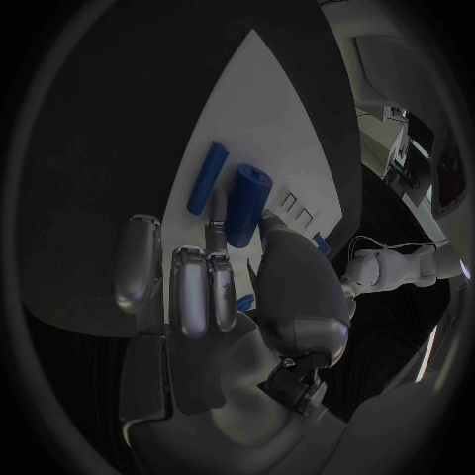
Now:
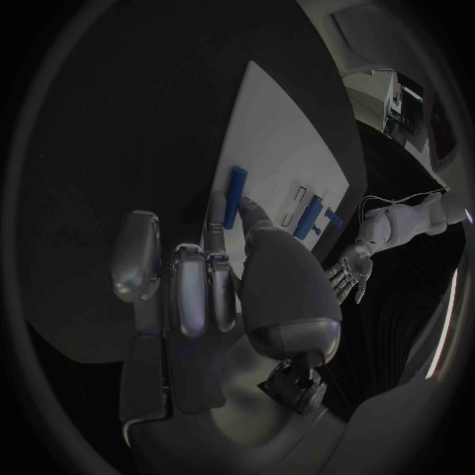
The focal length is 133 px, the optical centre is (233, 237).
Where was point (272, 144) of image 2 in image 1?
[262, 130]
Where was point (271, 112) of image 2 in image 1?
[266, 91]
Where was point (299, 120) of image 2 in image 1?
[299, 115]
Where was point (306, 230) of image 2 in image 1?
hidden
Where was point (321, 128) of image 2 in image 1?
[323, 136]
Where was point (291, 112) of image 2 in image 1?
[290, 102]
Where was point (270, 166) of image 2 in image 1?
[256, 155]
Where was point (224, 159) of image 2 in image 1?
[198, 126]
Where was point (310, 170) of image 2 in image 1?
[304, 180]
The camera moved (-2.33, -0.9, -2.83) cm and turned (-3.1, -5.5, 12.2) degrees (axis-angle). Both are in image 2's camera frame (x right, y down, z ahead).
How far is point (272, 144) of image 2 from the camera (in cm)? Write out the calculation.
In image 1: (262, 130)
Lens distortion: too large to triangulate
Depth ≈ 12.6 cm
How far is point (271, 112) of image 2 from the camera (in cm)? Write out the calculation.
In image 1: (266, 91)
Lens distortion: too large to triangulate
Depth ≈ 10.4 cm
